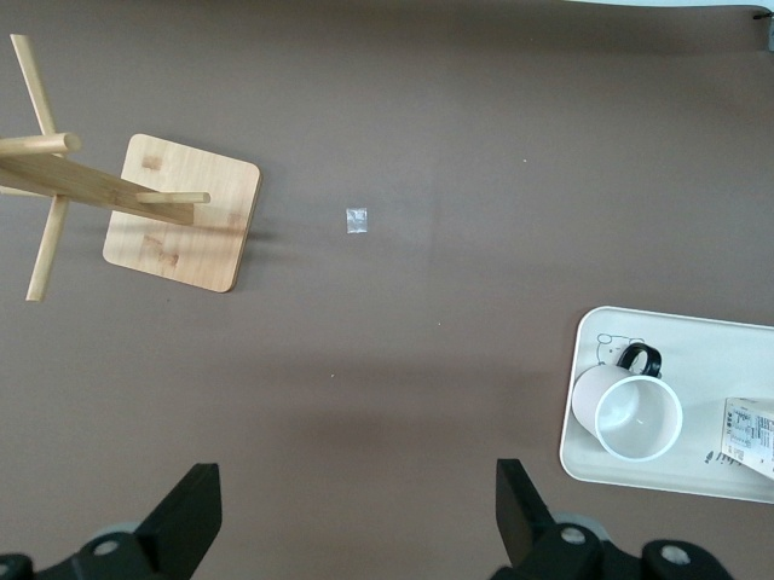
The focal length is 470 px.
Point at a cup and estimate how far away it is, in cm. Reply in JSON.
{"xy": [633, 411], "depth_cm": 57.7}
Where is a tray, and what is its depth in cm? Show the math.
Location: (716, 359)
Opposite edges: (664, 489), (685, 316)
Size in the image = √((685 − 664)² + (489 − 316)²) = 174 px
Actual size ≈ 22.0 cm
Depth = focal length × actual size ÷ size in the image = 470 × 22.0 ÷ 174 = 59.4 cm
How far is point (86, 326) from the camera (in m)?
0.577
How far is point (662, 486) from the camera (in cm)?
58.6
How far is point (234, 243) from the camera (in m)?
0.564
